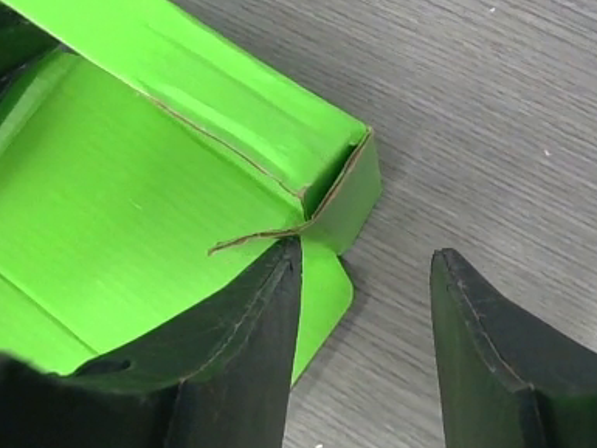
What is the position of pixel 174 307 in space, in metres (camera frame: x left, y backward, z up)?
(0.043, -0.223, -0.029)

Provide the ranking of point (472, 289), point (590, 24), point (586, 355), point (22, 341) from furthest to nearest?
1. point (22, 341)
2. point (590, 24)
3. point (472, 289)
4. point (586, 355)

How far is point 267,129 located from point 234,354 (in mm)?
65

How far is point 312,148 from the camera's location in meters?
0.134

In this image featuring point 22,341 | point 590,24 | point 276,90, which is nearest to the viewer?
point 276,90

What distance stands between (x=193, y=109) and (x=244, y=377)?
0.070m

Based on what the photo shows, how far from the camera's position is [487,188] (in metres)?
0.200

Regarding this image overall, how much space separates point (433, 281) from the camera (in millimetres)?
135

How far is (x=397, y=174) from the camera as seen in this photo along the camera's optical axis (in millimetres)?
207

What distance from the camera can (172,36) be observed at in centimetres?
14.1

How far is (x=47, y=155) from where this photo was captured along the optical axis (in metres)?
0.230

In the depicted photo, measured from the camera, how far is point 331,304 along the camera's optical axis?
0.670 ft

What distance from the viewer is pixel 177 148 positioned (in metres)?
0.224

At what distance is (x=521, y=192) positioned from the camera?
19.8 centimetres

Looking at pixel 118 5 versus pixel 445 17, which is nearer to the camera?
pixel 118 5

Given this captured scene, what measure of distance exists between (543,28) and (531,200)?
0.195 feet

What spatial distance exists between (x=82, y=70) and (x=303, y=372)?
0.445ft

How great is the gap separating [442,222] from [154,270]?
103mm

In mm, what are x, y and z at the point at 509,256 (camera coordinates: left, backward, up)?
(-71, -199, -11)

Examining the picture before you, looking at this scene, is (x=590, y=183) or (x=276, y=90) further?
(x=590, y=183)

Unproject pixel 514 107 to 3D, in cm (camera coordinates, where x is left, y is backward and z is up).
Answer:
(-7.4, -19.8, 4.0)

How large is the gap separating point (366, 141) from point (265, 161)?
0.024 meters

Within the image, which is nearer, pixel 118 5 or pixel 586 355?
pixel 586 355
